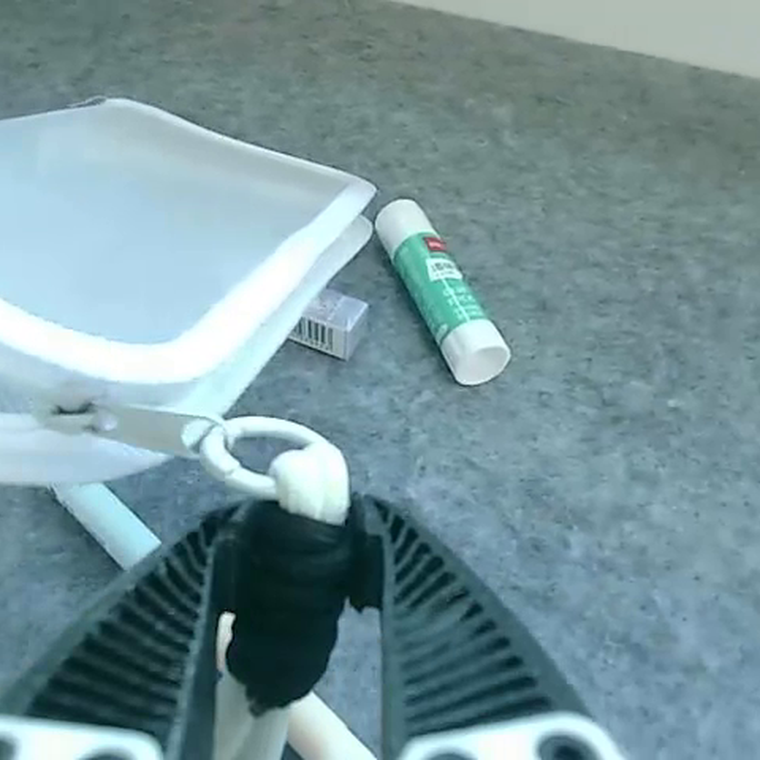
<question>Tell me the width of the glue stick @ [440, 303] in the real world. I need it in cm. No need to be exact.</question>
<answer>Around 2 cm, I'd say.</answer>
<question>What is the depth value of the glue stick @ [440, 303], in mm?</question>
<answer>The glue stick @ [440, 303] sits about 245 mm away.</answer>
